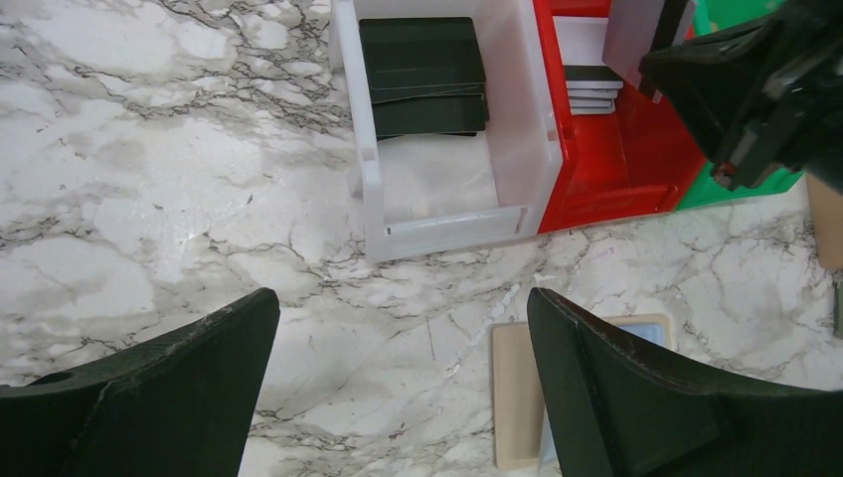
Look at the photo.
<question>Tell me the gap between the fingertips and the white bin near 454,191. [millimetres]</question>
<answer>182mm</answer>
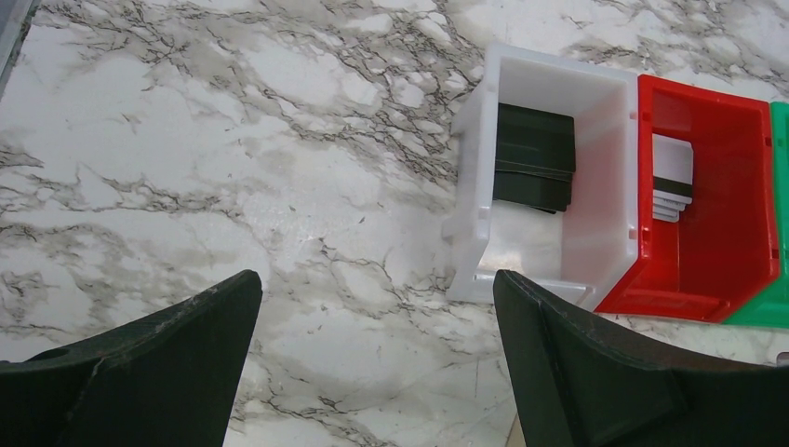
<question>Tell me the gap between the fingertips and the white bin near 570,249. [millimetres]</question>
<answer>243mm</answer>
